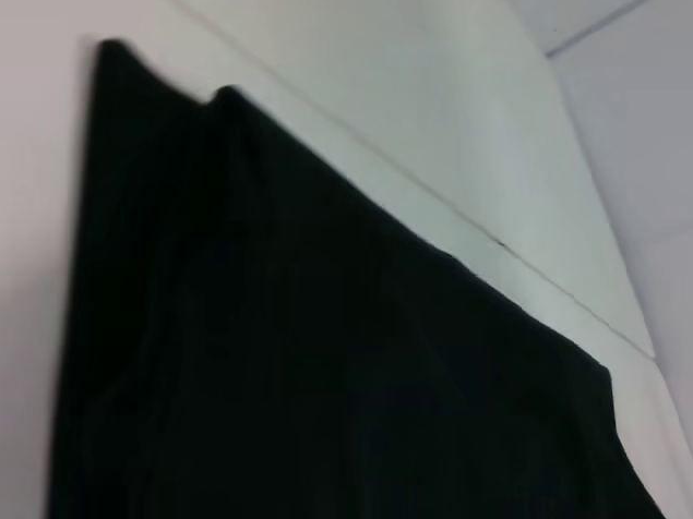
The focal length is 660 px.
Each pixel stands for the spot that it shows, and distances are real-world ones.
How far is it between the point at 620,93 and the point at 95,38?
943 millimetres

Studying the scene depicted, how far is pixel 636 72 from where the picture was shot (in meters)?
1.03

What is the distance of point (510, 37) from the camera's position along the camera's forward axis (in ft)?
3.12

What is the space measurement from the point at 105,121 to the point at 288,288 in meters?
0.10

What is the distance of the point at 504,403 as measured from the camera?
423mm

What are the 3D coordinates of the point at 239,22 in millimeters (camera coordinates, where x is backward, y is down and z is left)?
(-366, -130, 58)

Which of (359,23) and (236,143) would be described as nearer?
(236,143)

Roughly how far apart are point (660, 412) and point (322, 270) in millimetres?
651

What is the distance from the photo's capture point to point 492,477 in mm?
371

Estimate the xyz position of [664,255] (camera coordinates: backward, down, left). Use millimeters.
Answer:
(-935, -5, -439)

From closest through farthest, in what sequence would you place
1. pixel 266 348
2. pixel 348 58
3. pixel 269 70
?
1. pixel 266 348
2. pixel 269 70
3. pixel 348 58

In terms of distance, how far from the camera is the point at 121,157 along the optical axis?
0.25 m

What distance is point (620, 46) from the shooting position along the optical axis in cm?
105.6

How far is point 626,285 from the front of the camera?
0.92 meters

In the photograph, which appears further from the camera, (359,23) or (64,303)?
(359,23)

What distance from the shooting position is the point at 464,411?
1.223 ft

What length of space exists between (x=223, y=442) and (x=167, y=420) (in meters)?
0.02

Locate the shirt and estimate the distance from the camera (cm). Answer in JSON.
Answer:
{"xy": [324, 378], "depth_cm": 27.8}
